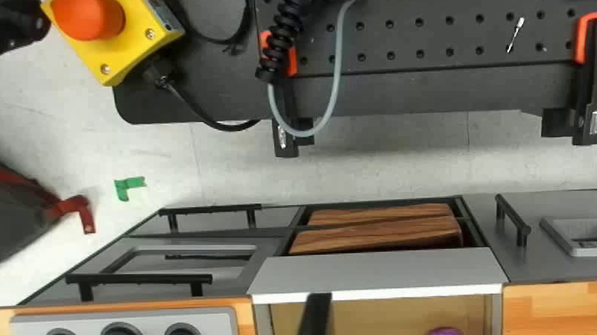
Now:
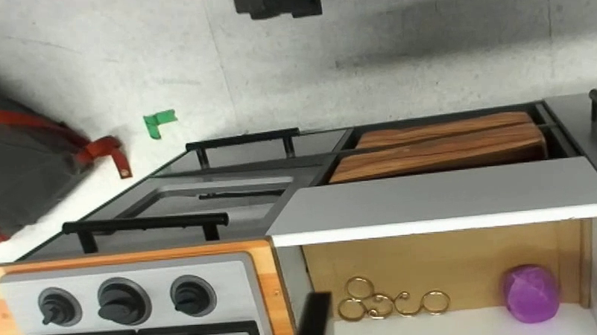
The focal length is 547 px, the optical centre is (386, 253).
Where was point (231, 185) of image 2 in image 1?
[201, 249]
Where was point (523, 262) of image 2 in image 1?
[442, 325]
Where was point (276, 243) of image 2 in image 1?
[254, 300]
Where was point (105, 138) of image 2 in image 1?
[76, 196]
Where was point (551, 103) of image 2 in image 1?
[467, 199]
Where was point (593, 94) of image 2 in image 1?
[498, 198]
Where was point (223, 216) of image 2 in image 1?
[208, 276]
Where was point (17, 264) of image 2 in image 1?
[27, 307]
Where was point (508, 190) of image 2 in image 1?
[433, 269]
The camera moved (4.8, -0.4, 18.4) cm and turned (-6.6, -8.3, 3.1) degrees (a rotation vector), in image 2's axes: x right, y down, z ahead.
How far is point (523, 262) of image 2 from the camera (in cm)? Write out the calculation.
In image 1: (442, 325)
Lens distortion: small
Corrected for the turn = (442, 325) rotated by (6.6, 8.3, -3.1) degrees = (525, 257)
Shift in y = 257 - 262 = -5 px, too small to triangulate
Depth by eye ≈ 62.3 cm
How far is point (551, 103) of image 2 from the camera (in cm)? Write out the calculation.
In image 1: (467, 199)
Lens distortion: small
Corrected for the turn = (467, 199) rotated by (6.6, 8.3, -3.1) degrees = (548, 125)
Shift in y = 125 - 103 = 22 px
Pixels from centre = 125 - 253 = -128 px
Depth = (focal length × move down - pixels from centre × move ahead) / shift = (547 × (-0.4) - (-128) × 18.4) / 22 = (-218.8 - (-2355.2)) / 22 = 2136.4 / 22 = 97.1 cm
